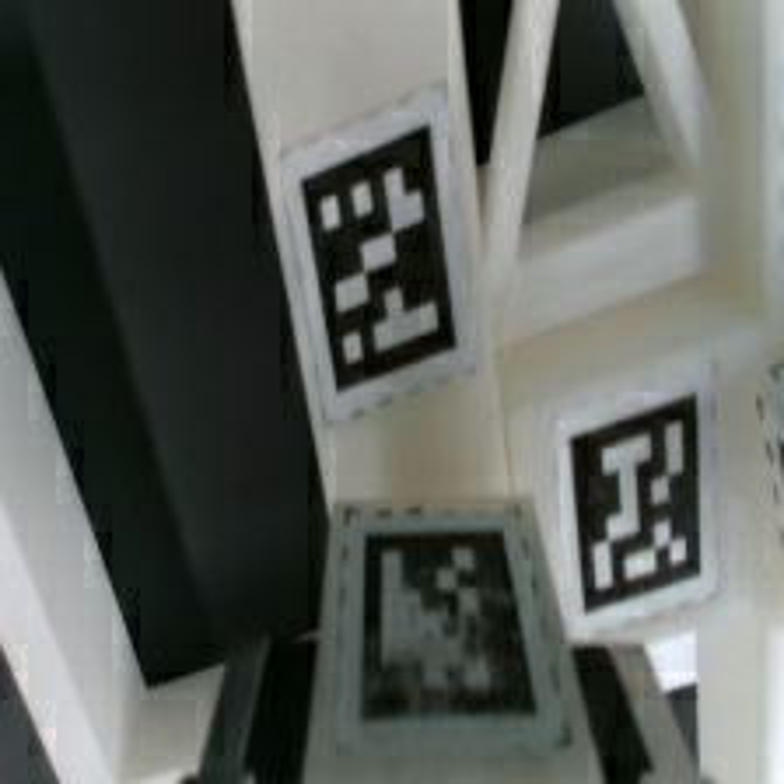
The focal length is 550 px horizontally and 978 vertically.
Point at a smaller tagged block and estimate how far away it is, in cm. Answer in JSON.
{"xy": [372, 204], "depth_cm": 8.2}
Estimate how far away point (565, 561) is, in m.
0.097
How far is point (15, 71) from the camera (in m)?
0.158
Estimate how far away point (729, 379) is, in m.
0.087
